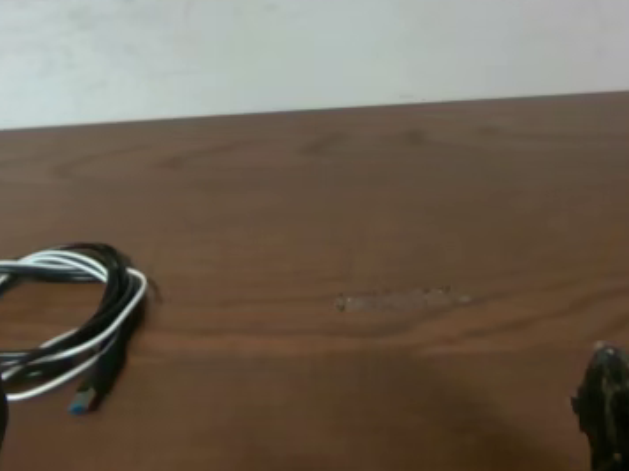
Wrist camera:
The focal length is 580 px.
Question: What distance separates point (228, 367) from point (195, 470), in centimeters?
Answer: ~6.2 cm

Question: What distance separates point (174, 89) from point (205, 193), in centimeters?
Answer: ~17.2 cm

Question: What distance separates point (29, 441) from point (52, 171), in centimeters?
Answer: ~30.8 cm

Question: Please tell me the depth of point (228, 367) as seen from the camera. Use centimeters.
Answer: ~32.3 cm

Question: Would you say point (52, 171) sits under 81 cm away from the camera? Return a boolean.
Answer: true

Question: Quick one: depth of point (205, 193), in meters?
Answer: ~0.481 m

